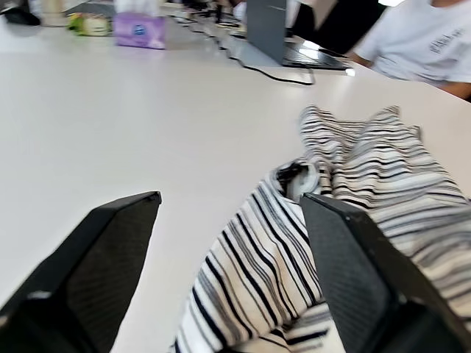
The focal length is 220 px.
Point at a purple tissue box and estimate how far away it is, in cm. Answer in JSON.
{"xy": [135, 29], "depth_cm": 54.1}
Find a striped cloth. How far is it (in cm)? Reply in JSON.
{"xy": [255, 301], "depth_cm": 15.0}
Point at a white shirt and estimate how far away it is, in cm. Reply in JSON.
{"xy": [419, 42], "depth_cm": 85.8}
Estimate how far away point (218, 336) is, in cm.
13.2
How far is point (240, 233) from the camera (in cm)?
18.7
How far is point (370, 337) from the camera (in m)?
0.054
